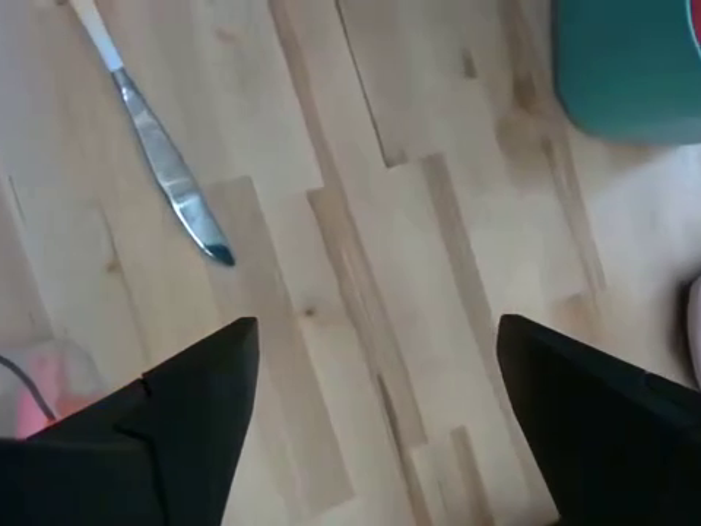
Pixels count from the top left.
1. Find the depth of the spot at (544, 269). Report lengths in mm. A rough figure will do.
348 mm
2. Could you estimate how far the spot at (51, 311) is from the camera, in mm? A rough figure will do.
265 mm
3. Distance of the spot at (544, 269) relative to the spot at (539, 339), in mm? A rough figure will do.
277 mm
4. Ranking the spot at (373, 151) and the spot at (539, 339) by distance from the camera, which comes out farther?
the spot at (373, 151)
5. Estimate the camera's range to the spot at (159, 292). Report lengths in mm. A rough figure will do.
280 mm
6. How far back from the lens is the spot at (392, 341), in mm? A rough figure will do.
317 mm
